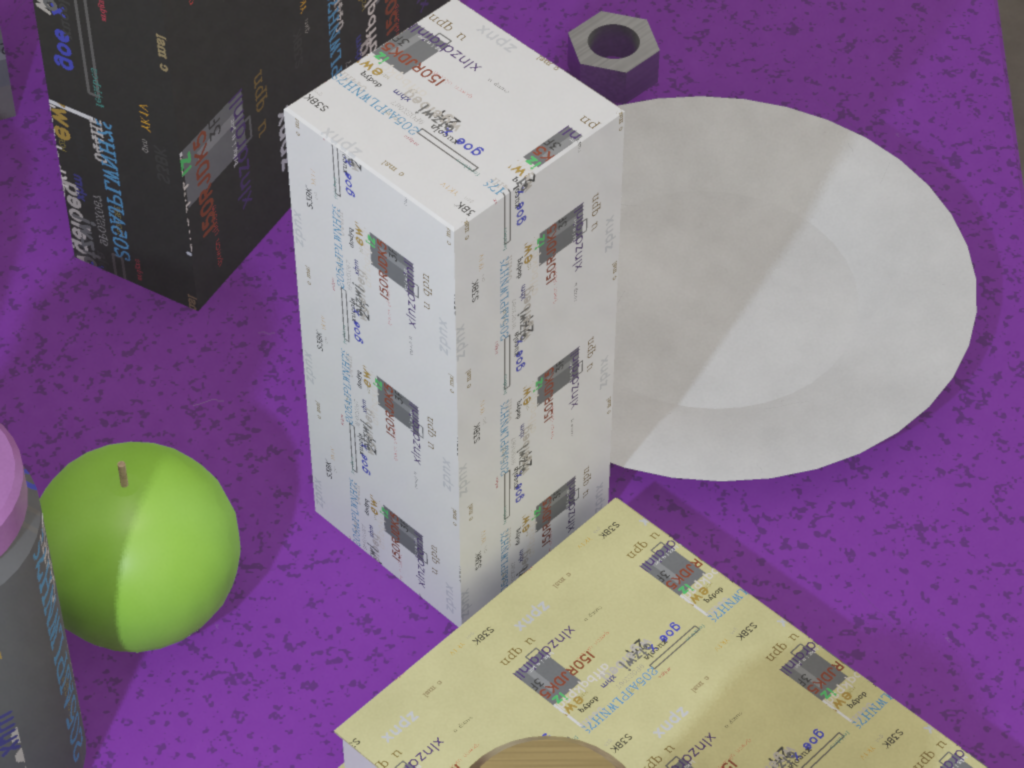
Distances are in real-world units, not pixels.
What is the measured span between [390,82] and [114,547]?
0.570 ft

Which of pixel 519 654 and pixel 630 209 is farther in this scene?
pixel 630 209

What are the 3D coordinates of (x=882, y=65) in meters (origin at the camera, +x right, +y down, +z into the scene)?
(0.147, -0.126, 1.128)

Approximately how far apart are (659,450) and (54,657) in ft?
0.773

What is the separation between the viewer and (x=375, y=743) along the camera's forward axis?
34.88 inches

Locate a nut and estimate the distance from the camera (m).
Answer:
(614, 43), 1.126 m

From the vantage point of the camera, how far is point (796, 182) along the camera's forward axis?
3.516 ft

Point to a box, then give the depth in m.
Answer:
(457, 302), 0.825 m

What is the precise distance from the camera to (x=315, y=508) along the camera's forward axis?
974 mm

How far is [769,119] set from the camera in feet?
3.567

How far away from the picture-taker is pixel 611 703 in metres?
0.896

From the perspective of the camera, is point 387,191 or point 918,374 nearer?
point 387,191

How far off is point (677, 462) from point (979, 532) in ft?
0.347

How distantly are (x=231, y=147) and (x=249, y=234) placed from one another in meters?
0.049

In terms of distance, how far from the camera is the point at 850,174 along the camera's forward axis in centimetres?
107.0

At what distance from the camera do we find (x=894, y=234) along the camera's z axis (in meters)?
1.050

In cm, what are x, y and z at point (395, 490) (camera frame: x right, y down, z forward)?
(-3.8, 3.4, 92.1)

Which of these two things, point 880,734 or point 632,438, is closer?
point 880,734

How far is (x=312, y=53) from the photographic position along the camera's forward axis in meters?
1.039
